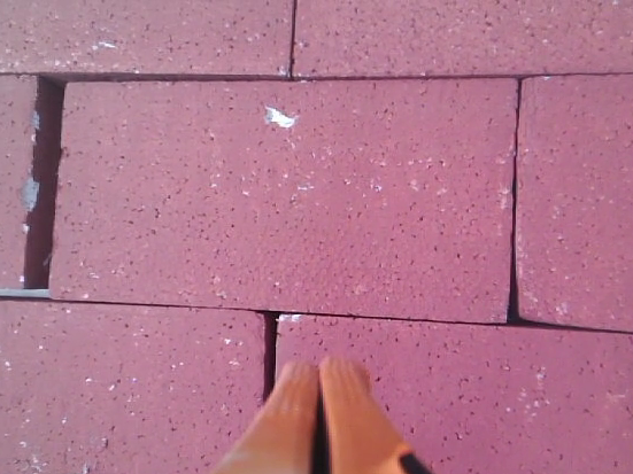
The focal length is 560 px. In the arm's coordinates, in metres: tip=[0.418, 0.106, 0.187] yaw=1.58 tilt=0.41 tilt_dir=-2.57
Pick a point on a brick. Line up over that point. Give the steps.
Brick: at (606, 230)
Going straight down, the gripper lands at: (390, 314)
Error right in the image ≈ 0.096 m
Error up in the image ≈ 0.042 m
Image right, in the arm's axes = (cos(yaw), sin(yaw)) = (cos(1.58), sin(1.58)) = (-0.009, 1.000)
Image up, in the arm's axes = (-sin(yaw), cos(yaw)) = (-1.000, -0.009)
Move = error right × image right + error up × image up = 0.096 × (-0.009, 1.000) + 0.042 × (-1.000, -0.009) = (-0.043, 0.096) m
Goal = tip + move = (0.418, 0.106) + (-0.043, 0.096) = (0.375, 0.202) m
Length of the move = √((-0.043)² + 0.096²) = 0.105 m
Lined up before the move (within 0.02 m)? 0.105 ≥ 0.02, so no
